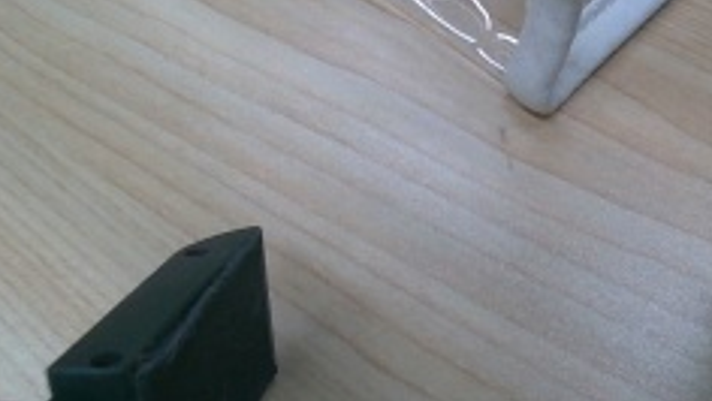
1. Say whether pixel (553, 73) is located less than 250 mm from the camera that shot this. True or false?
true
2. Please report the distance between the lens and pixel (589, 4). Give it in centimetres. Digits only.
13.1
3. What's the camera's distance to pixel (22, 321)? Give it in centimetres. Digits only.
11.6
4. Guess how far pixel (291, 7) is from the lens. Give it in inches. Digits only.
5.7
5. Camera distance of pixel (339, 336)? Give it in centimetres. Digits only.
10.6
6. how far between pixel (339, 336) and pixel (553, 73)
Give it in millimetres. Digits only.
62
